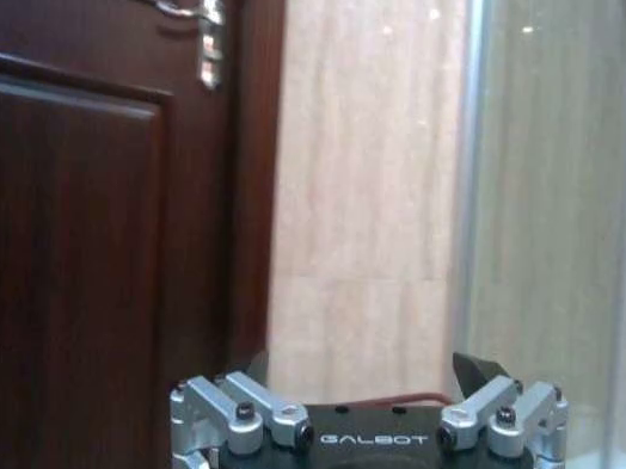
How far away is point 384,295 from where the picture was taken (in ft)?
2.898

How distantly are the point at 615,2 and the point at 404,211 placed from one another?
508 mm

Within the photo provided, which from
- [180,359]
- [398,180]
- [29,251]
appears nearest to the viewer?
[29,251]

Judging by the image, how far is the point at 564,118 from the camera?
0.759 meters

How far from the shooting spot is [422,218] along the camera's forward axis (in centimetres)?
92.4

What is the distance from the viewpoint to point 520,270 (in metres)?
0.962

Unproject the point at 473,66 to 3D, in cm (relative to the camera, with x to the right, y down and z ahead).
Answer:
(41.7, -32.7, 96.8)

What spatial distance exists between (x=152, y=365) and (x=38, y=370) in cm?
18.5

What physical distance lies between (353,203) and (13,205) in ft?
2.041

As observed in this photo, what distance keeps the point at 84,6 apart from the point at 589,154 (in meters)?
0.972

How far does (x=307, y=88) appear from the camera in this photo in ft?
2.636

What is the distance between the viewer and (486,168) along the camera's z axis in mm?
984

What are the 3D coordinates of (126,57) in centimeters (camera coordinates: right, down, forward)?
(-35.4, -25.3, 76.4)

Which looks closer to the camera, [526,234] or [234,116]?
[234,116]

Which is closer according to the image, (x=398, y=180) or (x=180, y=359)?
(x=180, y=359)

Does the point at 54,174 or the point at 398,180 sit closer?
the point at 54,174

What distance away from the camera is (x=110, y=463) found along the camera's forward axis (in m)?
0.782

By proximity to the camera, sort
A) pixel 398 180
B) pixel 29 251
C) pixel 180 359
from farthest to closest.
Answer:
pixel 398 180
pixel 180 359
pixel 29 251

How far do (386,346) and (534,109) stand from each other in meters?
0.582

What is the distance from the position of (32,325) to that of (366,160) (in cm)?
67.8

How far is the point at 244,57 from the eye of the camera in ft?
2.550

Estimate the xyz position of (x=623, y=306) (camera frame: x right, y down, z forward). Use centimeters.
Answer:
(54.7, 9.5, 63.8)

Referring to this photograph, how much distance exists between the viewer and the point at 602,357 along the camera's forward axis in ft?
2.173
